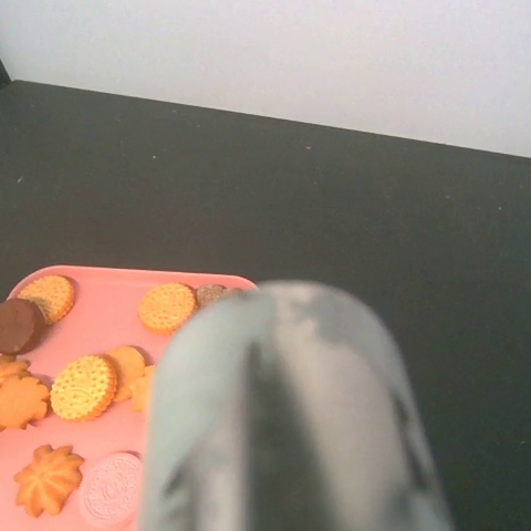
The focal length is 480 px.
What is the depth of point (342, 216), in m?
0.45
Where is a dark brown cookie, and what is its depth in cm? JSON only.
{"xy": [18, 321], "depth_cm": 36.6}
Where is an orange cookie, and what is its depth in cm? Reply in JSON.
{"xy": [51, 292], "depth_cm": 40.0}
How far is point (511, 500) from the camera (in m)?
0.28
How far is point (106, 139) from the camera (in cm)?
58.0
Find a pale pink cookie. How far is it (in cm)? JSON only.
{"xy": [110, 491], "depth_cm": 29.5}
